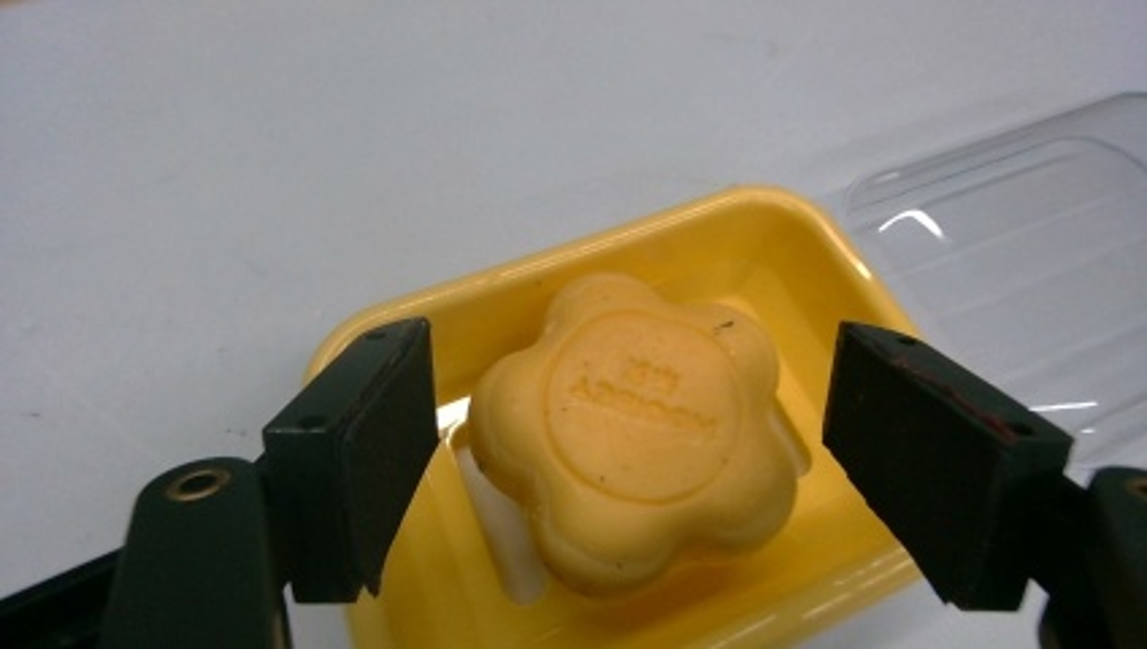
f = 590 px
Looking at the yellow flower-shaped soap, how wide is it?

Something like 2.4 inches.

Range to the yellow flower-shaped soap?

Close to 4.1 inches.

How far is the yellow dish from where the picture was taken?

The yellow dish sits about 6.1 inches away.

